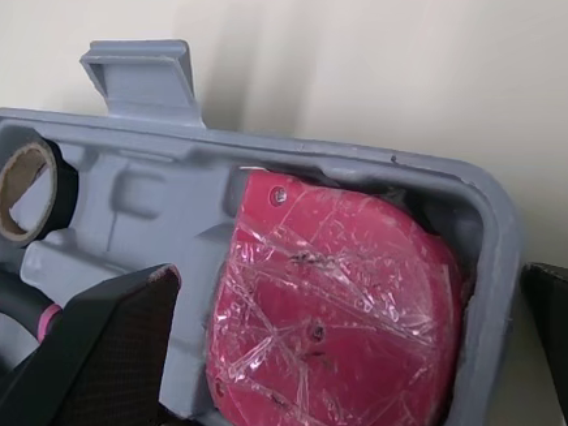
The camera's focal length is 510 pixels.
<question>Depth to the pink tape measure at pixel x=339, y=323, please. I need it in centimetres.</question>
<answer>10.3 centimetres</answer>
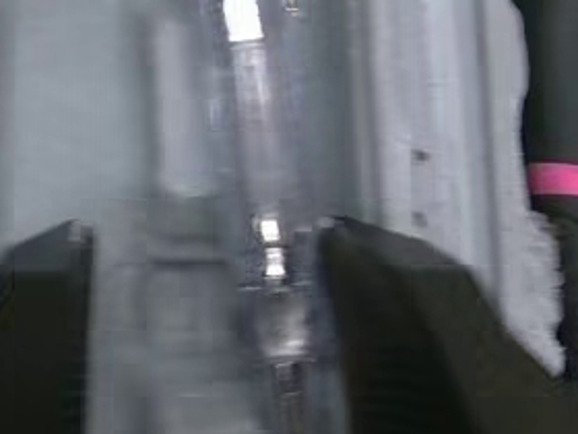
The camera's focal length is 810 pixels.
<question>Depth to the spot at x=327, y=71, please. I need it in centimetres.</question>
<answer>11.3 centimetres</answer>
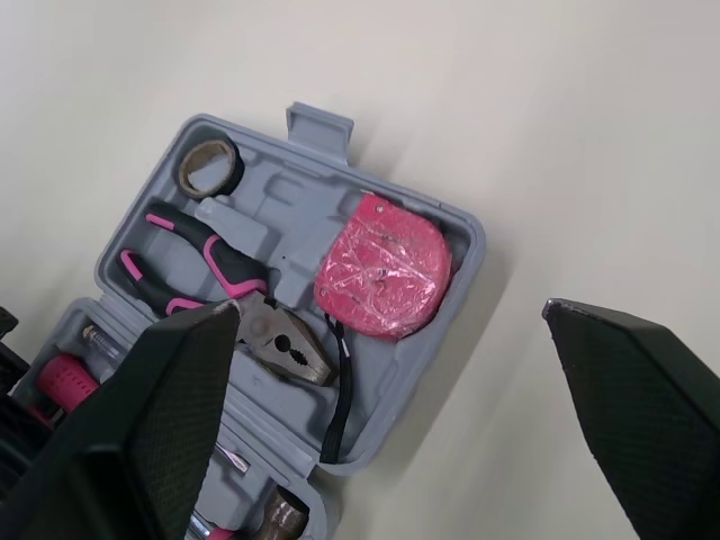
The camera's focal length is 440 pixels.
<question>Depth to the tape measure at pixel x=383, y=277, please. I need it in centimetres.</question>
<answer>19.2 centimetres</answer>
